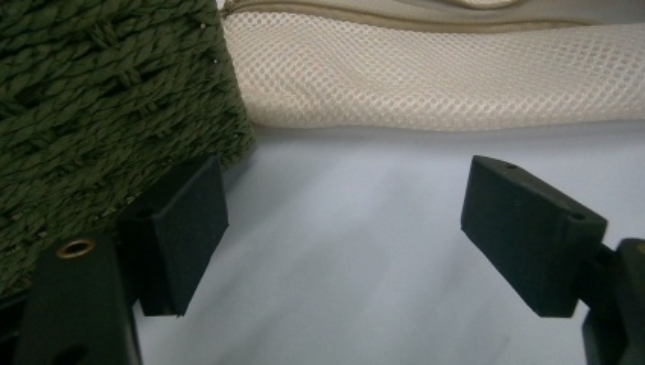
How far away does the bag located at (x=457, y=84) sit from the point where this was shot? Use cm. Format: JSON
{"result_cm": 15.4}
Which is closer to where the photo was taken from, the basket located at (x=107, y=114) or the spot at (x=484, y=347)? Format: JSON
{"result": "basket located at (x=107, y=114)"}
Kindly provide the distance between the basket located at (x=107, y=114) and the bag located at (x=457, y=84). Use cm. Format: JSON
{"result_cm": 14.1}
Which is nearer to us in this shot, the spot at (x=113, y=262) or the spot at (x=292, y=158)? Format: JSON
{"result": "spot at (x=113, y=262)"}
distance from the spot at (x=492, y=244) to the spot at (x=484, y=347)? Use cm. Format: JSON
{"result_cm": 4.5}
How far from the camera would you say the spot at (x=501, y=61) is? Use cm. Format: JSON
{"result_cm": 16.7}
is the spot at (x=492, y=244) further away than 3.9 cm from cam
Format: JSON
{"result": true}
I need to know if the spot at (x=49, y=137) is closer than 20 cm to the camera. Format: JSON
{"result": true}
